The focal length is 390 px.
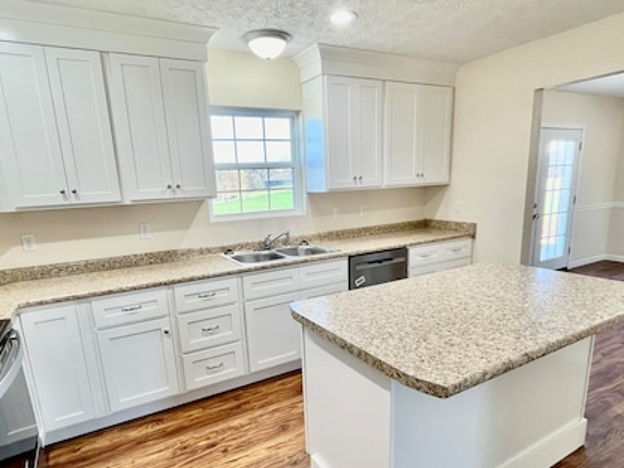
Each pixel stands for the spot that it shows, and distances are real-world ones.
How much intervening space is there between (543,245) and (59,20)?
583 cm

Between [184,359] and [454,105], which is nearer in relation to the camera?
[184,359]

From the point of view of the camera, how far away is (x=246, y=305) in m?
2.72

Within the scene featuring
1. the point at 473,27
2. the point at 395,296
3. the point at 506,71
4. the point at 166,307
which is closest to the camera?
the point at 395,296

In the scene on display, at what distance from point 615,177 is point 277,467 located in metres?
6.83

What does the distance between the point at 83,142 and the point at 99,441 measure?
1818 mm

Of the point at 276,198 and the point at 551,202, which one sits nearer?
the point at 276,198

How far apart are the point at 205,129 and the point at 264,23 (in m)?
0.77

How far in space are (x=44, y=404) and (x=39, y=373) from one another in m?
0.19

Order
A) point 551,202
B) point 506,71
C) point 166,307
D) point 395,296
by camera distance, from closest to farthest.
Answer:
1. point 395,296
2. point 166,307
3. point 506,71
4. point 551,202

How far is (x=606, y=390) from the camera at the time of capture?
263 cm

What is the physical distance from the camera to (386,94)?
3608 mm

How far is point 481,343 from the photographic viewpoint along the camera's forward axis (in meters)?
1.29

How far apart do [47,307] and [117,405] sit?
745 millimetres

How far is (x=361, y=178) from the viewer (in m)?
3.57

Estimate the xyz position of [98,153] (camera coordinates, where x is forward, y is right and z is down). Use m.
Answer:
(2.48, -1.33, -0.49)

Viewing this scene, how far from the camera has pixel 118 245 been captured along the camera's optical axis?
282 centimetres

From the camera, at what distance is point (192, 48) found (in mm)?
2716

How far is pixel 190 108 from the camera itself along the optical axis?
2.74m

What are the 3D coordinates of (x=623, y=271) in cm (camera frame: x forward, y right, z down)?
(572, 444, 57)

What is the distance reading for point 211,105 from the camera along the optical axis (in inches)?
125

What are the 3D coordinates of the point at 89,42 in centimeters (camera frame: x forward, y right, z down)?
(241, -131, -111)

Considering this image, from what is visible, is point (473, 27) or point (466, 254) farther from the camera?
point (466, 254)
